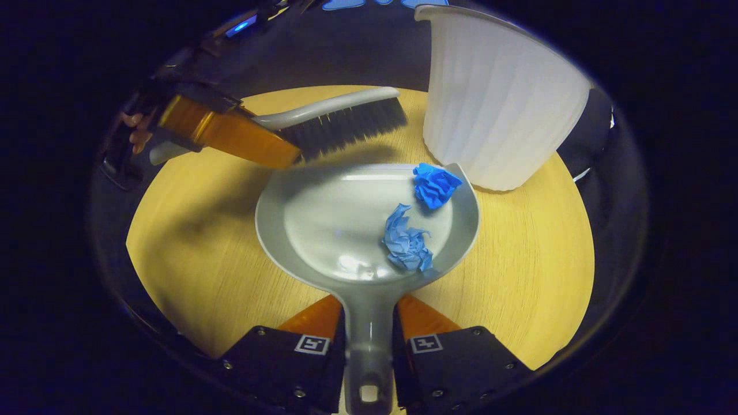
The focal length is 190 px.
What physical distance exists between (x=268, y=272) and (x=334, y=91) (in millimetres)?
524

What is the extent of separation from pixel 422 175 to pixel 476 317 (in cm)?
18.4

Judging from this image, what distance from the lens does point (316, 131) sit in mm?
158

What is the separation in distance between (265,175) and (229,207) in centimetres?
8.0

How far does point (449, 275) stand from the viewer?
16.9cm

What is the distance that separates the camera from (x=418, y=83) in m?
0.376

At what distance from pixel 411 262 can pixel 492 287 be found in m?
0.108

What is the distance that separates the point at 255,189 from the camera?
0.234 meters

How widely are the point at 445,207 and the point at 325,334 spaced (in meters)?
0.174

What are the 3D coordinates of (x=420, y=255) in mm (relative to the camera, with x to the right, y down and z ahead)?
(45, 45, 159)

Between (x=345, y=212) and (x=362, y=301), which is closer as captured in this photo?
(x=362, y=301)

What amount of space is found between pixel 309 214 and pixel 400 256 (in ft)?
0.348

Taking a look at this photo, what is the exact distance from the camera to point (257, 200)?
22.4 cm

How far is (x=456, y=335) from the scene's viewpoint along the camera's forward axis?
0.215 feet

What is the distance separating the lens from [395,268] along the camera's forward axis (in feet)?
0.538

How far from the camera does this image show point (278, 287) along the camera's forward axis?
165 millimetres

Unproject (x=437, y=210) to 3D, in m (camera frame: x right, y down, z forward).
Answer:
(0.072, -0.002, 0.189)

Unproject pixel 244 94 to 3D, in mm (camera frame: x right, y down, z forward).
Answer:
(-520, -549, 467)

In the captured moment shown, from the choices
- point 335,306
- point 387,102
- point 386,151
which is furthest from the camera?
point 386,151

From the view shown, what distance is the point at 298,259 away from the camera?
0.161m

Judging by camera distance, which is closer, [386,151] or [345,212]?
[345,212]

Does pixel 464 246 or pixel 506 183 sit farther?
pixel 506 183

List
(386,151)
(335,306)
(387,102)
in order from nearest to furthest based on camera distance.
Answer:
(335,306), (387,102), (386,151)
